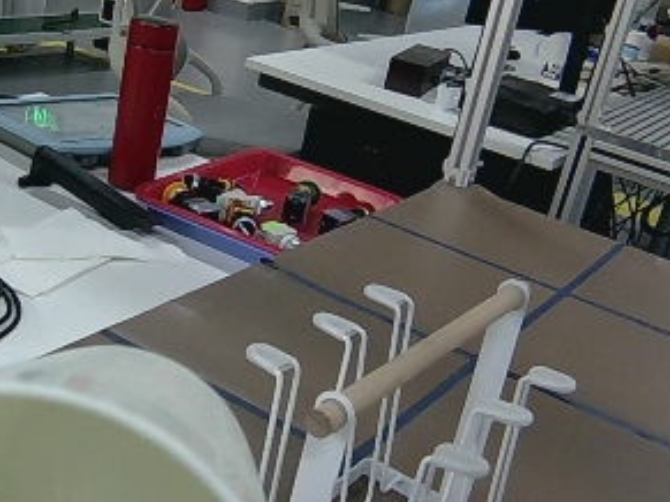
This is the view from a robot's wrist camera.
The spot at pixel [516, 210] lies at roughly 140.1 centimeters from the camera.
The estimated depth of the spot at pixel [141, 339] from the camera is 86.6 centimeters.
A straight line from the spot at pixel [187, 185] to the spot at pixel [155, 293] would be 25.5 centimeters long.
